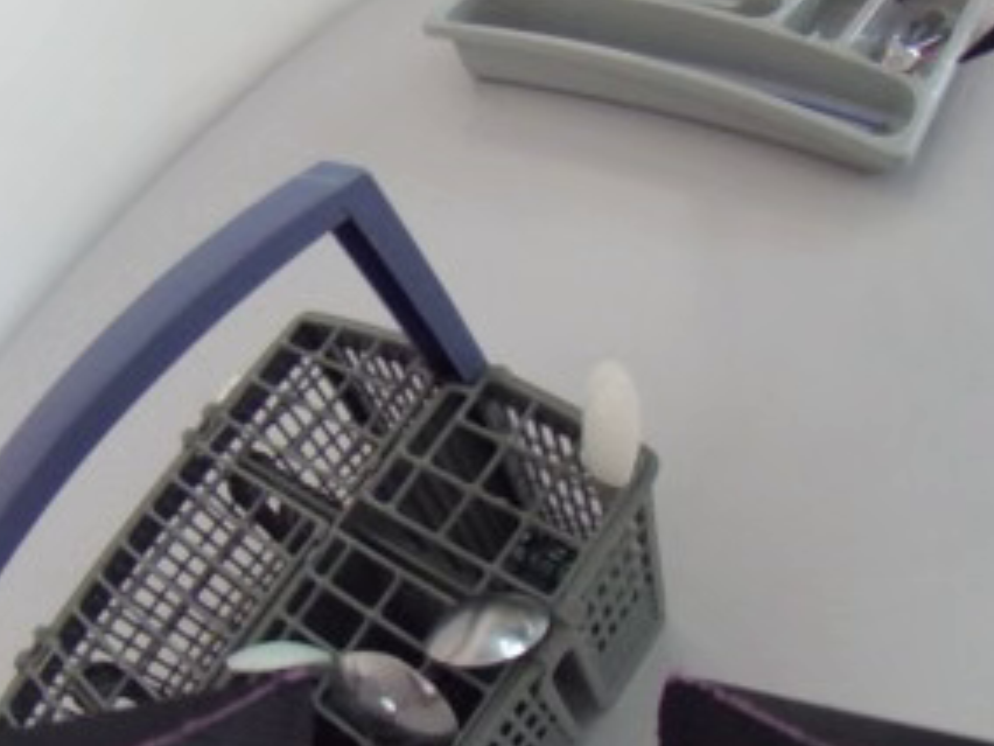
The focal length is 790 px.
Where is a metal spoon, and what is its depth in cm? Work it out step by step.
Pixel: (491, 628)
Edge pixels: (432, 630), (547, 630)
Apparent span = 547 - 432 = 115 px
True span ~ 2.9 cm
Depth = focal length * true span / apparent span = 790 * 2.9 / 115 = 19.9 cm
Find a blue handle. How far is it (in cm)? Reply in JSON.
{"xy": [327, 201], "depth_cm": 16.9}
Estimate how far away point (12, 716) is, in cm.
22.8
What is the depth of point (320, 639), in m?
0.215
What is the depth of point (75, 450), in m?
0.143
